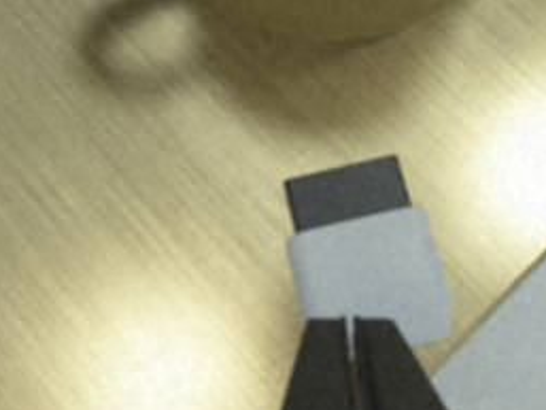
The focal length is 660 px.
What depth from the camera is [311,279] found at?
0.422 feet

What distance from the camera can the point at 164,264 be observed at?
13.9 centimetres

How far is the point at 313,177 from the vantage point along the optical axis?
13.4 cm

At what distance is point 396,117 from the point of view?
5.66 inches

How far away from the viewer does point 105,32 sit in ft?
0.491

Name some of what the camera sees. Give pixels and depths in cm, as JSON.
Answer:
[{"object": "plug", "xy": [366, 249], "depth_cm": 12.9}]

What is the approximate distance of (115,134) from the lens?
0.476 feet
